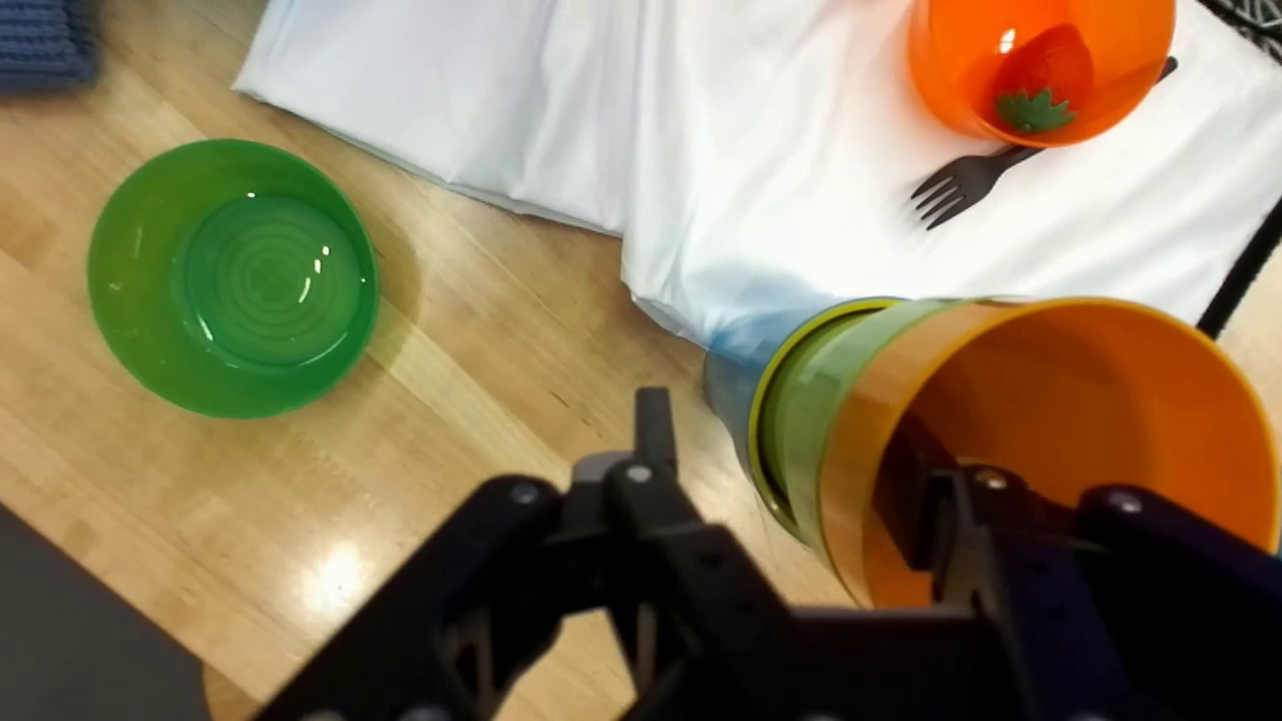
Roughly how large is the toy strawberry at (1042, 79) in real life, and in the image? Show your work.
Actual size: about 4.3 cm
Opposite edges: (1021, 46), (1069, 122)
Apparent size = sqrt((1069 - 1021)^2 + (122 - 46)^2) = 90 px
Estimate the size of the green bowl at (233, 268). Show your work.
Actual size: about 12.0 cm
Opposite edges: (135, 377), (330, 182)
Apparent size = sqrt((330 - 135)^2 + (377 - 182)^2) = 276 px
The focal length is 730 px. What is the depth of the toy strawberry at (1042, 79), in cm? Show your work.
Depth = focal length * actual size / apparent size = 730 * 4.3 / 90 = 34.9 cm
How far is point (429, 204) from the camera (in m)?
0.366
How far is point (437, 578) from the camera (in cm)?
9.6
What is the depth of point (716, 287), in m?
0.377
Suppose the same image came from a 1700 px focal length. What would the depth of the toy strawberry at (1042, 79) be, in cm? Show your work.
Depth = focal length * actual size / apparent size = 1700 * 4.3 / 90 = 81.2 cm
